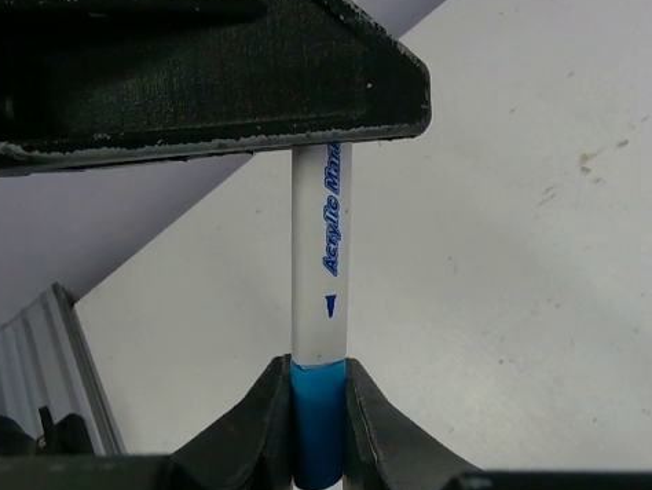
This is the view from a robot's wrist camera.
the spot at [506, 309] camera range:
40.5 cm
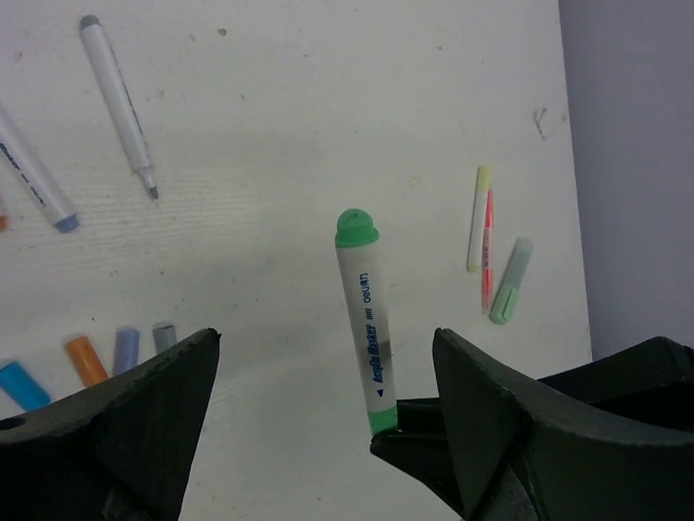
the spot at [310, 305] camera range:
35.0 cm
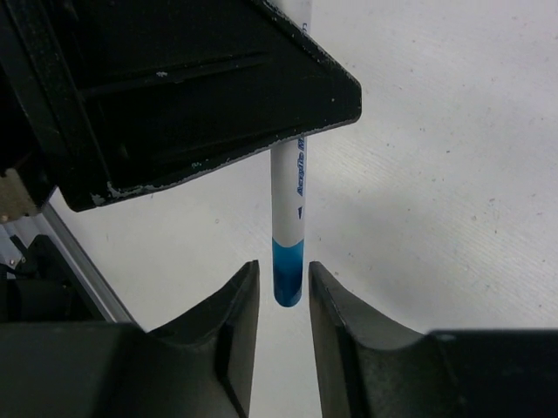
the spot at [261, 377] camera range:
30.8 cm
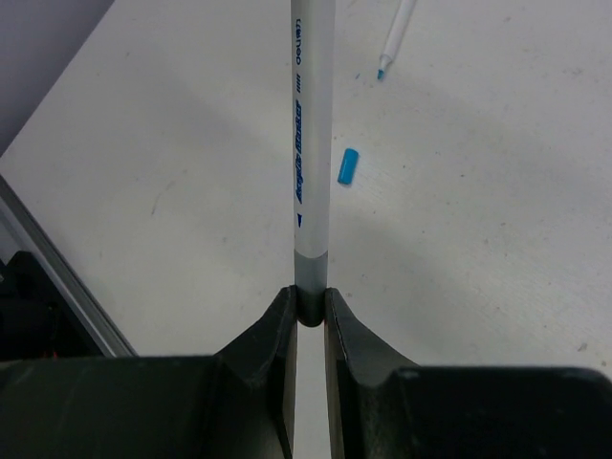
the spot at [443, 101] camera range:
32.5 cm
